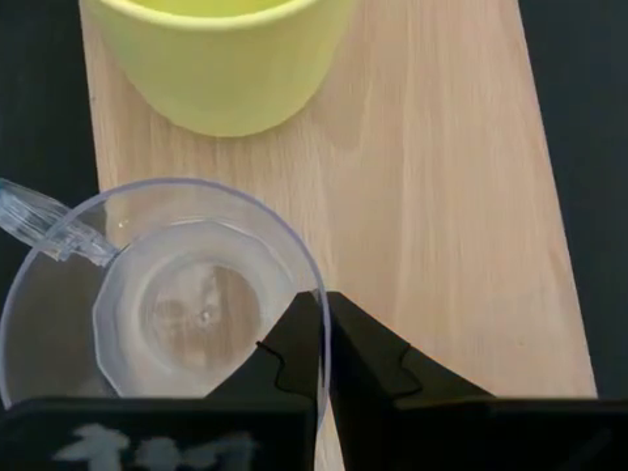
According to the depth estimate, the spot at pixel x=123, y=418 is 0.03 m from the camera.
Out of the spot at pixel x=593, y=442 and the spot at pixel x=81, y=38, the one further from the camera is the spot at pixel x=81, y=38.
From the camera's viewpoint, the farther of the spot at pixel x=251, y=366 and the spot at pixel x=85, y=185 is the spot at pixel x=85, y=185.
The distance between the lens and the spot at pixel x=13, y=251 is 0.20 m.
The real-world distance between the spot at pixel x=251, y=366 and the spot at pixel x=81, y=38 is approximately 0.24 m.
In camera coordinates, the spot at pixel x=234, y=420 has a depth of 0.03 m.
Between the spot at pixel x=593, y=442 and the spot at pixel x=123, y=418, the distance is 0.04 m.
